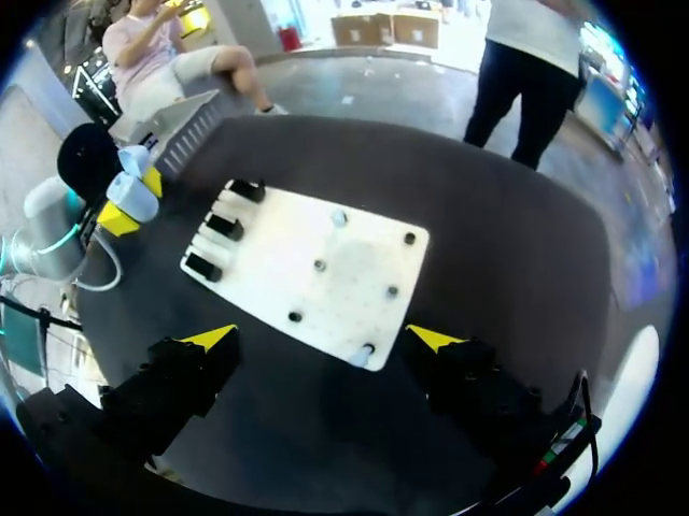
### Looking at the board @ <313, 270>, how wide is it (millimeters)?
Roughly 159mm.

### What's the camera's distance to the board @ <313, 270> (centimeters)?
Close to 24.3cm.

